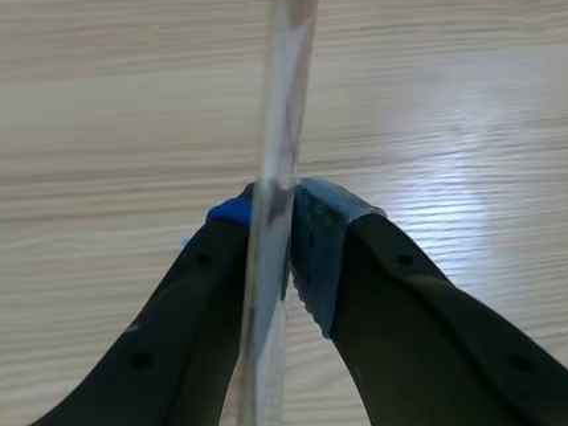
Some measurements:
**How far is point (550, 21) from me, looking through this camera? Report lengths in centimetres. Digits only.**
28.8

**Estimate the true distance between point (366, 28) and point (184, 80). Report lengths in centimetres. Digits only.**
10.3

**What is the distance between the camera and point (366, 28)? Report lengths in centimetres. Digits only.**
28.4

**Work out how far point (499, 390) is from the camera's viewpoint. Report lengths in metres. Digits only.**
0.064

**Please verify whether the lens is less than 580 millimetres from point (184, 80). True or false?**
true

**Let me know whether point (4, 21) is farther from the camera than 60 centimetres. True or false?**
false

